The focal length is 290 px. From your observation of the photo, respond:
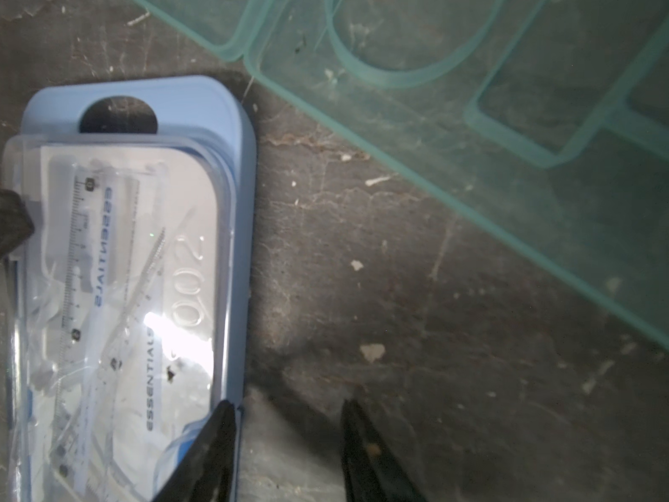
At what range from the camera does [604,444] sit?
0.092 metres

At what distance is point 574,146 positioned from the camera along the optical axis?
0.283ft

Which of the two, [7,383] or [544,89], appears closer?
[544,89]

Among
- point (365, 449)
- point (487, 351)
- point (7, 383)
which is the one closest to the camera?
point (365, 449)

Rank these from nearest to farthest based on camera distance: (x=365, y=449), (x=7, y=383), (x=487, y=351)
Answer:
(x=365, y=449)
(x=487, y=351)
(x=7, y=383)

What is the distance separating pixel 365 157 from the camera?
9.4cm

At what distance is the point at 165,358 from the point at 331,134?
8.8 centimetres

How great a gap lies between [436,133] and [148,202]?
92mm

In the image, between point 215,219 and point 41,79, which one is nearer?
point 215,219

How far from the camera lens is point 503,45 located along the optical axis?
0.283ft

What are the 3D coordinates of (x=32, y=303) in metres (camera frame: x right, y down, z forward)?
(-0.120, 0.019, 0.096)

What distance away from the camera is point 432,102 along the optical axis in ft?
0.294

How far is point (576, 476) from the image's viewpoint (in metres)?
0.094

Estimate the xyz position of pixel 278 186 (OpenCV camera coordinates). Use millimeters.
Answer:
(-20, -21, 99)

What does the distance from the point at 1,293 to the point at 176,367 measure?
5.02 inches

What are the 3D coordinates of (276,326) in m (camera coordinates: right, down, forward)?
(-0.022, 0.026, 0.103)

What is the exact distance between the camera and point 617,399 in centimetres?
9.1

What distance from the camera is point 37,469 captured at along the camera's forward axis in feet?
0.349

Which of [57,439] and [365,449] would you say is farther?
[57,439]

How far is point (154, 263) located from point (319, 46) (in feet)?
0.280

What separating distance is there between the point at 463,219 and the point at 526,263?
0.020 meters

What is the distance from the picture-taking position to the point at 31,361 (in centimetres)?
10.0

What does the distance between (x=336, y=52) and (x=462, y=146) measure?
48 millimetres
